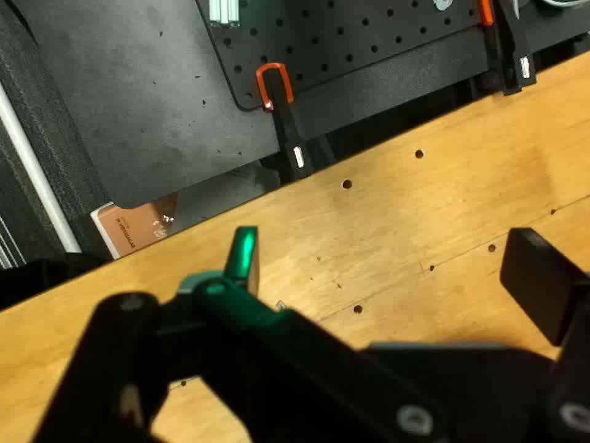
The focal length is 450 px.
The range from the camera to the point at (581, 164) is 499 mm.
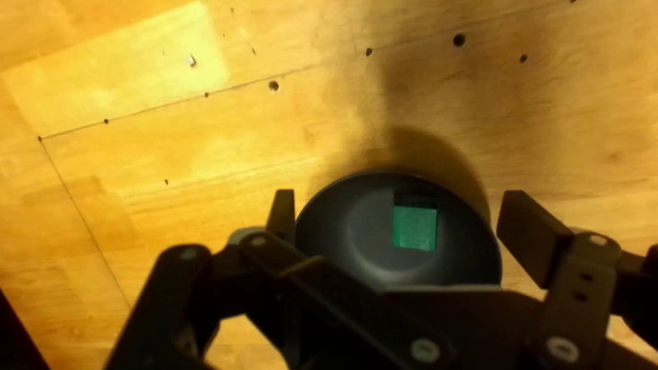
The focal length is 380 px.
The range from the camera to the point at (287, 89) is 351 mm.
